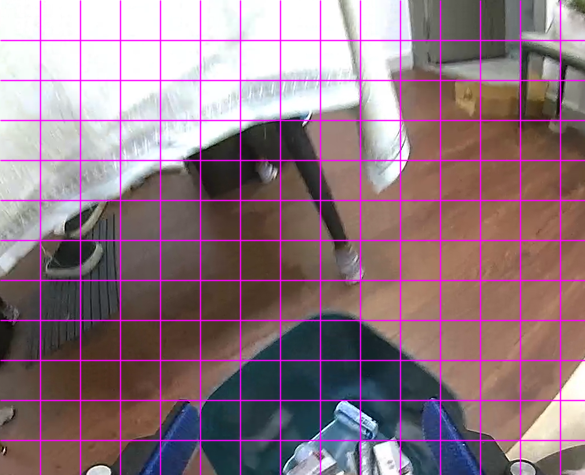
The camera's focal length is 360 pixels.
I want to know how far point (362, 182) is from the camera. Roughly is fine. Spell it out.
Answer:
one hundred seven centimetres
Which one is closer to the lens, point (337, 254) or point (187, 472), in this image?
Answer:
point (187, 472)
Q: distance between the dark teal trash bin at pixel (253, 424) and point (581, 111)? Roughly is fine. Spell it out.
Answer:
one hundred seventy-four centimetres
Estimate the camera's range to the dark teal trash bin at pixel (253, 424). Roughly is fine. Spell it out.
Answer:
forty-three centimetres
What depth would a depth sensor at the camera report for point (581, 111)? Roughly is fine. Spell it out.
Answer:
one hundred thirteen centimetres
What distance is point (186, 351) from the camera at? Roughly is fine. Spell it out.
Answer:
seventy-four centimetres
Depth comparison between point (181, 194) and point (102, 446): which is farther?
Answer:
point (181, 194)
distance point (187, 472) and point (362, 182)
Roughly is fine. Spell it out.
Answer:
ninety centimetres
